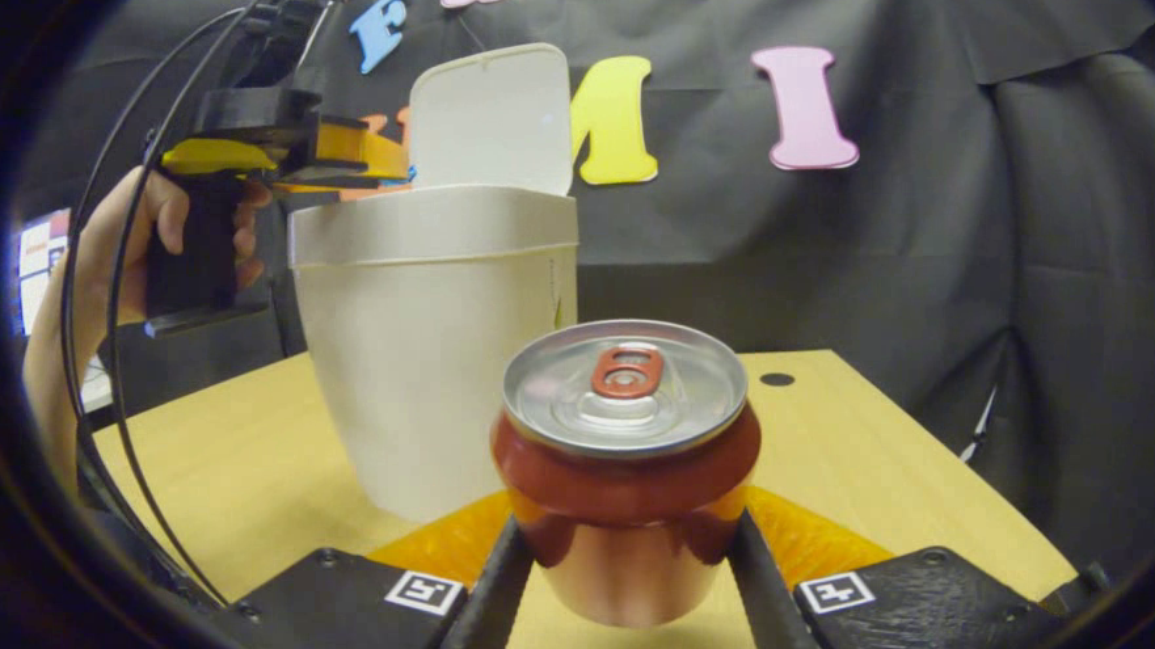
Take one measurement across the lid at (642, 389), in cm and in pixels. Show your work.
True size ≈ 5.5 cm
Edge pixels: (504, 389), (745, 389)
Apparent size = 745 - 504 = 241 px
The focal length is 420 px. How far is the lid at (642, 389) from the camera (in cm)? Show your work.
Depth = focal length * true size / apparent size = 420 * 5.5 / 241 = 9.6 cm
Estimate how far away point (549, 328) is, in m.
0.31
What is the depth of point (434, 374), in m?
0.24
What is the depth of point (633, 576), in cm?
8.5
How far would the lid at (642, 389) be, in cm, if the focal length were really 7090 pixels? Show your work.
Depth = focal length * true size / apparent size = 7090 * 5.5 / 241 = 161.8 cm
